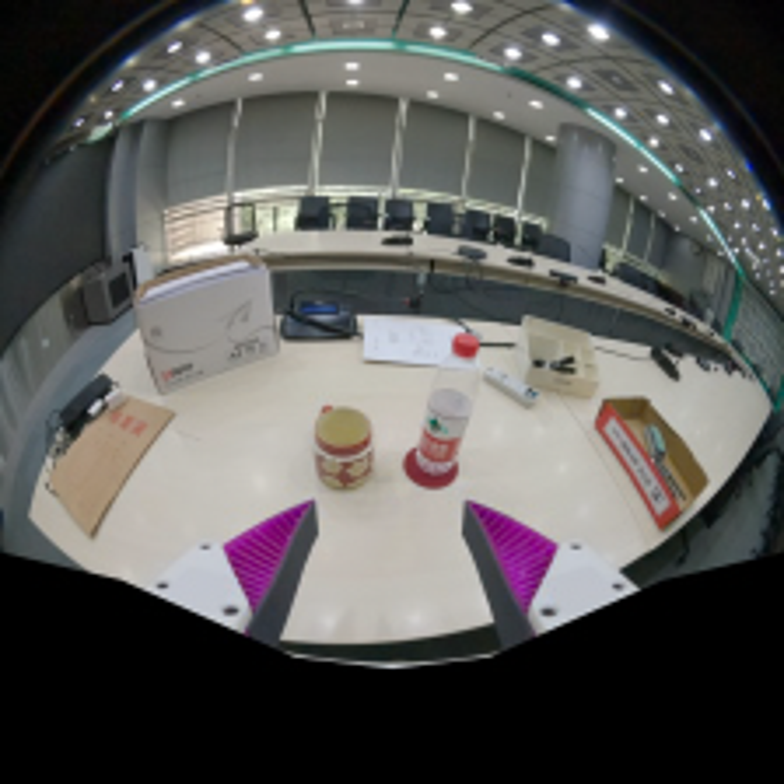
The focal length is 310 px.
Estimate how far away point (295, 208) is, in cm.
407.5
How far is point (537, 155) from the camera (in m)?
4.183
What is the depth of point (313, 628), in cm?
26.5
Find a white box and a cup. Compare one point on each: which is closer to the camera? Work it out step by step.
White box: at (208, 320), depth ≈ 54.0 cm
Cup: at (344, 439), depth ≈ 39.3 cm
Comparison: 39.3 < 54.0
Closer: cup
